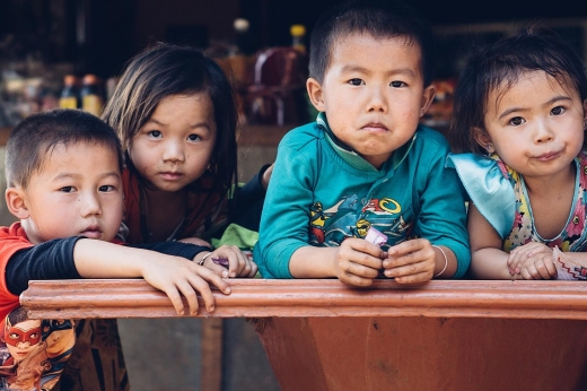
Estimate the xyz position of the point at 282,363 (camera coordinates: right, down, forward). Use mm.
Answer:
(-23, 359, 1921)

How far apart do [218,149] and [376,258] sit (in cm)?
92

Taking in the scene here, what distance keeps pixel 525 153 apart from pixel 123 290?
35.0 inches

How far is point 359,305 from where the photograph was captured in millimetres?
1507

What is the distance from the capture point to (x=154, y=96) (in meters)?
2.19

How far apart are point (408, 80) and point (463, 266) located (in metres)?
0.40

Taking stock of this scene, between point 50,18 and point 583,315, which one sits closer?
point 583,315

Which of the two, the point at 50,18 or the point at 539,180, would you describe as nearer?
the point at 539,180

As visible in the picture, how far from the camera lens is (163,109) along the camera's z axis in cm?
219

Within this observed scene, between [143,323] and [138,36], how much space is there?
7.22 ft

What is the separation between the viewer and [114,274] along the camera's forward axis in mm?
1689

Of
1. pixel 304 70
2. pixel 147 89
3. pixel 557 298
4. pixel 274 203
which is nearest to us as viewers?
pixel 557 298

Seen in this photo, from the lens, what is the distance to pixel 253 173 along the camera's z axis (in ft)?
11.4

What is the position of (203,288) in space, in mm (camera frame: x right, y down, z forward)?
(-155, 160, 1541)

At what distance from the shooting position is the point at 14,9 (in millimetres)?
4348

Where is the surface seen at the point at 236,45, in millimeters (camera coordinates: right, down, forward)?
(-271, -712, 4269)

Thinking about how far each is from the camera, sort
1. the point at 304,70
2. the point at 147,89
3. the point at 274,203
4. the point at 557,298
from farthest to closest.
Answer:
the point at 304,70, the point at 147,89, the point at 274,203, the point at 557,298

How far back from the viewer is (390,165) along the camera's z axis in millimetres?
1945

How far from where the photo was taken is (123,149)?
89.1 inches

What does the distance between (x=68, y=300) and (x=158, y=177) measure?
0.71 meters

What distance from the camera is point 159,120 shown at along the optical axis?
2194mm

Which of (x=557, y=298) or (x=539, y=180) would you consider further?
(x=539, y=180)

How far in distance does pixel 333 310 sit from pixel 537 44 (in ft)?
2.79
